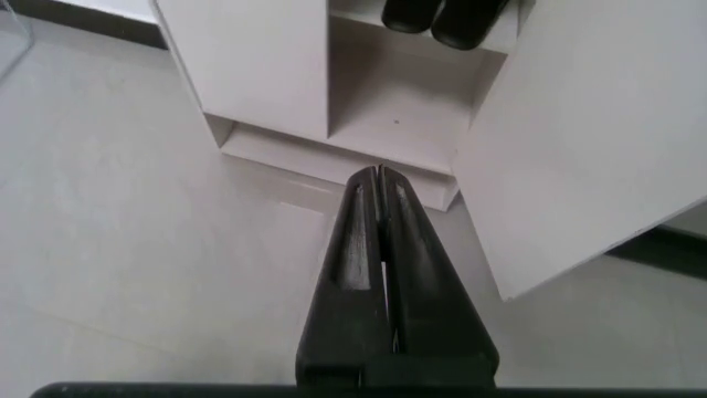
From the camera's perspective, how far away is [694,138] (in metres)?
0.291

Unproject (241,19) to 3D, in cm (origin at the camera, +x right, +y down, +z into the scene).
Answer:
(-16.1, -26.8, 54.0)

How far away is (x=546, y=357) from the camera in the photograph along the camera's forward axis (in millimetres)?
718

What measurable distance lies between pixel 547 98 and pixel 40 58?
4.231 feet

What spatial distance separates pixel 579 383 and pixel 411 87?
68.4 centimetres

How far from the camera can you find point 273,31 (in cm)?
54.6

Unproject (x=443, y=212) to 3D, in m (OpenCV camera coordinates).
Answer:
(0.225, 0.035, 0.859)

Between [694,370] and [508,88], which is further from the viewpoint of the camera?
[694,370]

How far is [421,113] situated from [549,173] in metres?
0.373

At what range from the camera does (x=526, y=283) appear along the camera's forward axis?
533 mm

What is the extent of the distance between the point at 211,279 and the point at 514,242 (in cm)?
59.5

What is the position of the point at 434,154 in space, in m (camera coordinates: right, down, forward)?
(0.174, -0.089, 0.734)

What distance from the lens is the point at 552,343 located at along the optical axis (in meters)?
0.730

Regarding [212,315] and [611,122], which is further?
[212,315]

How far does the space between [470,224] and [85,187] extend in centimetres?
90.7

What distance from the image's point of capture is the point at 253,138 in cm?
88.2

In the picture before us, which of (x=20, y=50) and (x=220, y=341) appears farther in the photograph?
(x=20, y=50)

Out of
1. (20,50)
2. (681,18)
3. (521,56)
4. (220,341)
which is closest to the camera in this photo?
(681,18)

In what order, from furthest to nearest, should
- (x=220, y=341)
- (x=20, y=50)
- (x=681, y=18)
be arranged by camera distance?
(x=20, y=50) > (x=220, y=341) > (x=681, y=18)

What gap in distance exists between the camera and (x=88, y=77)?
0.998 meters

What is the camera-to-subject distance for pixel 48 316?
0.720 meters

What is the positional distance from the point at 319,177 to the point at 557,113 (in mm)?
541

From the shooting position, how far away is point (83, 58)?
3.381 feet
